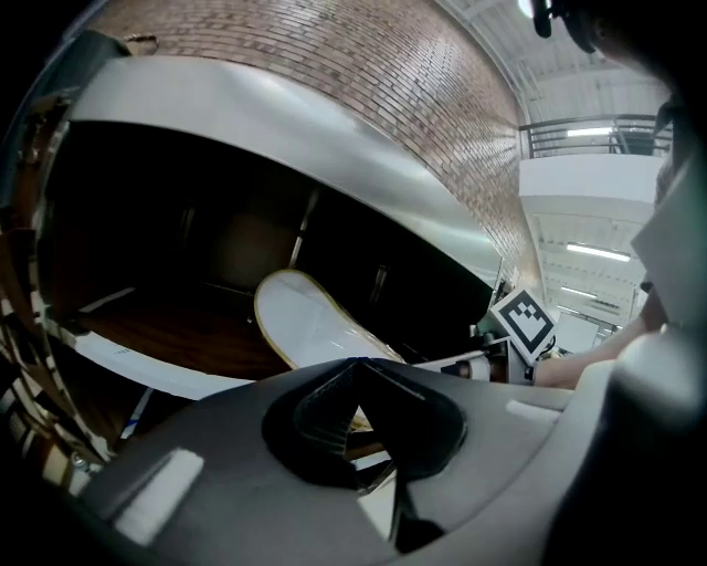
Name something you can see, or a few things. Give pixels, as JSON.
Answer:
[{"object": "dark shelf", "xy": [182, 331]}]

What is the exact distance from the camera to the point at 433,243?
0.606ft

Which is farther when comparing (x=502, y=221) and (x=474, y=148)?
(x=502, y=221)

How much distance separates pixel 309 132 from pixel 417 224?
0.134m

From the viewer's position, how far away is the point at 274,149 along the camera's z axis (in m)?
0.098

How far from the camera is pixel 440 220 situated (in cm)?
18.2

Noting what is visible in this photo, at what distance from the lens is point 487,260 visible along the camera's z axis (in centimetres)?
26.3

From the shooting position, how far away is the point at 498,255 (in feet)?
0.950

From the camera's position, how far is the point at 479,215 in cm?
106.2

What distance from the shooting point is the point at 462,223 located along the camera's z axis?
0.204 m

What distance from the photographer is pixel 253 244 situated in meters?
0.462

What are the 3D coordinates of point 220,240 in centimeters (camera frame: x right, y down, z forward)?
(-40.3, -12.0, 41.6)

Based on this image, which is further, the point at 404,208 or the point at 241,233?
the point at 241,233

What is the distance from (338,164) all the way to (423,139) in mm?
990

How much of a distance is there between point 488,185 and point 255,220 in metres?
1.694

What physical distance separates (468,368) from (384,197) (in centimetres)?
18.5

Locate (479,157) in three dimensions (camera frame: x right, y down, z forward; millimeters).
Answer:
(1009, -986, 964)

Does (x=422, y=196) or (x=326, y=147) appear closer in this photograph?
(x=326, y=147)
